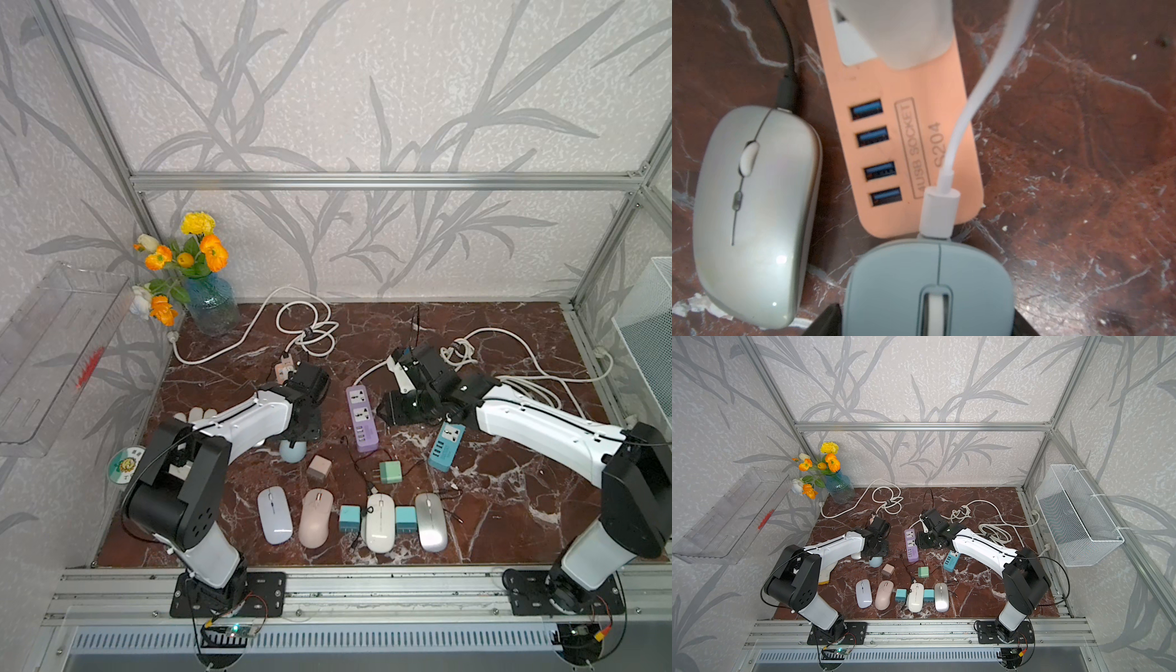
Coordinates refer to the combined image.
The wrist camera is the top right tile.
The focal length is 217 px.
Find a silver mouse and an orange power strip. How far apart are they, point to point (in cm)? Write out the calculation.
Silver mouse: at (756, 213), depth ≈ 9.8 cm
Orange power strip: at (906, 150), depth ≈ 8.0 cm
Difference in the image plane ≈ 7.3 cm
Depth difference = 9.8 − 8.0 = 1.8 cm
Distance = √(difference in the image plane² + depth difference²) = √(7.3² + 1.8²) = 7.5 cm
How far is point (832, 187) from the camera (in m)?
0.12
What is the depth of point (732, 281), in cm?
10.4
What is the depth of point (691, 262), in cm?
13.6
